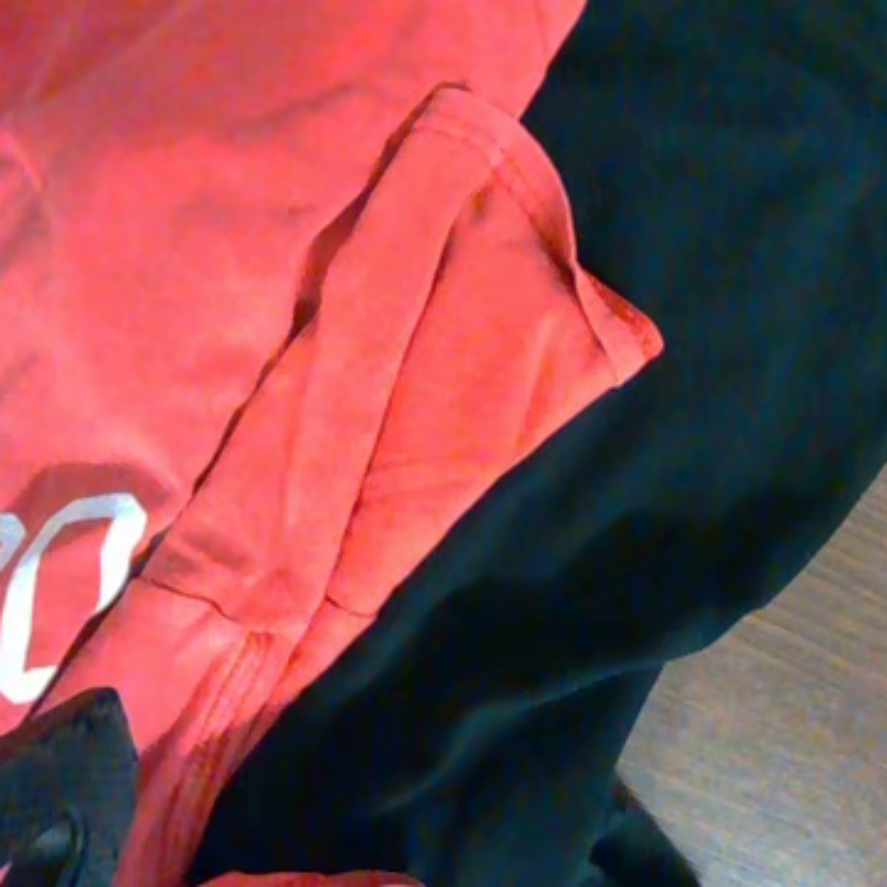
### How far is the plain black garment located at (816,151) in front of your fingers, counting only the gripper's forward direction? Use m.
0.188 m

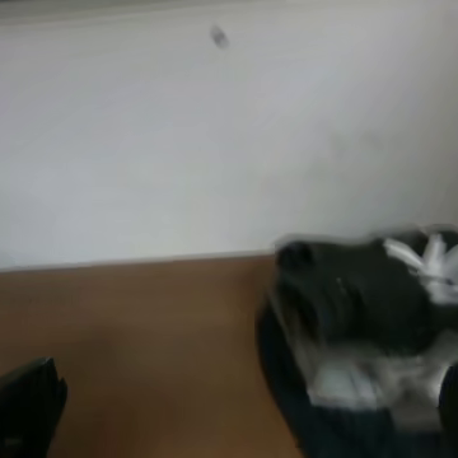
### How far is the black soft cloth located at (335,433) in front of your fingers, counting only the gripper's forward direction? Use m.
0.213 m

